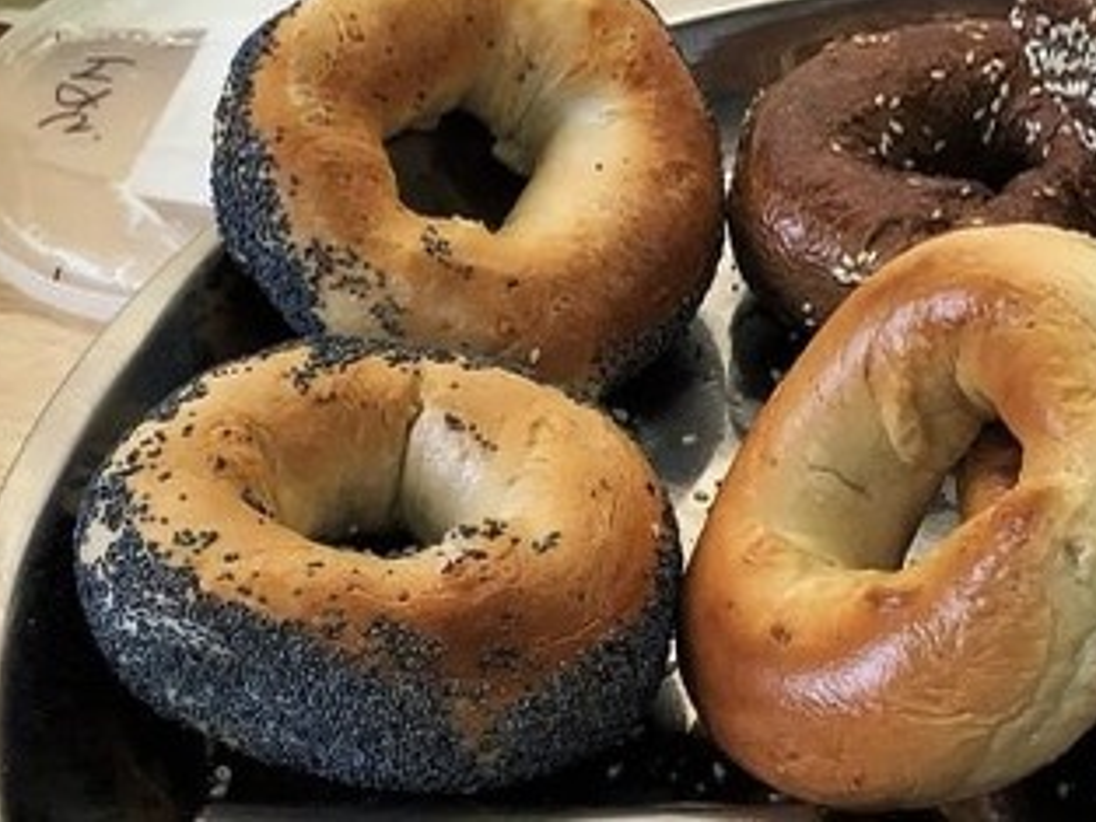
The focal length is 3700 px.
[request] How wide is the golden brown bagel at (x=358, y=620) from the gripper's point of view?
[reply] 112 millimetres.
